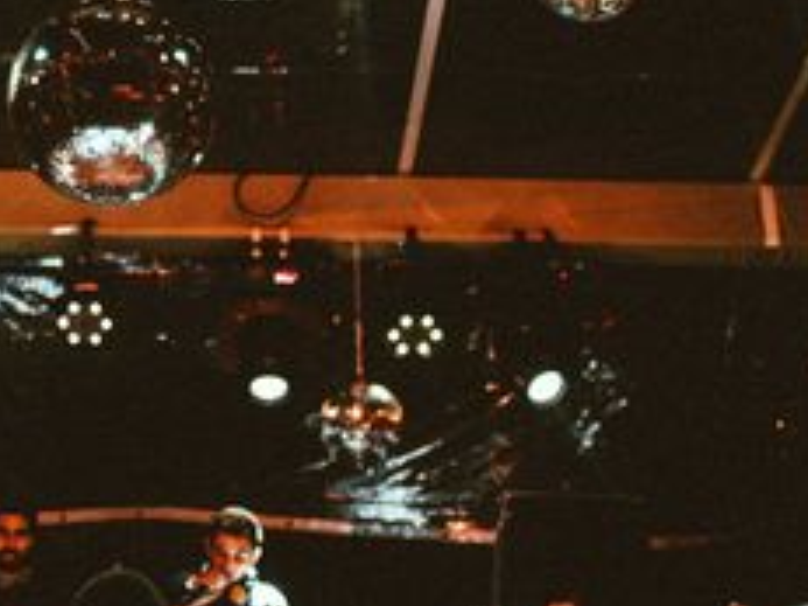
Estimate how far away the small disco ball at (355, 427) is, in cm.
730.9
